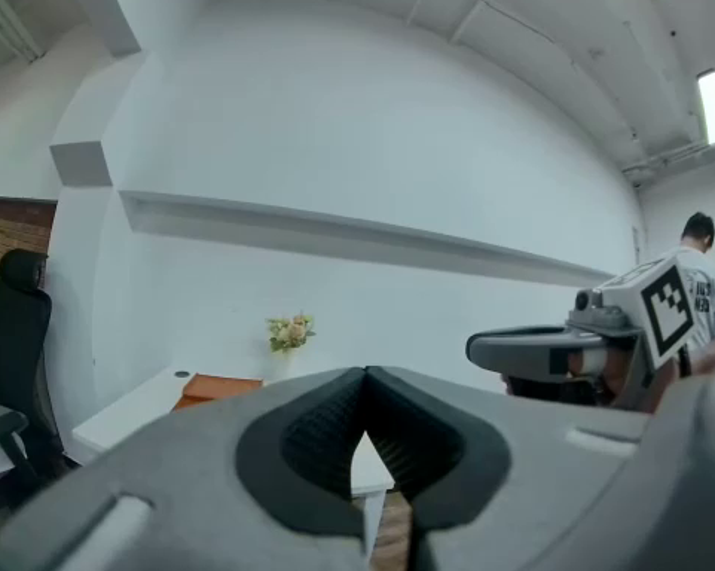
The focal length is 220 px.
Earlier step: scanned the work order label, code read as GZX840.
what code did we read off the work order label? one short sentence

The work order label code was GZX840.

how far away is the box @ (x=220, y=390) from the camera in this shot
In cm, please. Digits only.

65.2

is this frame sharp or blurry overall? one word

Blurry

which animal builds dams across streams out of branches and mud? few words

the beaver

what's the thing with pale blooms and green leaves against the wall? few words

a bunch of flowers

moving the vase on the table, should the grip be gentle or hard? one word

Gentle

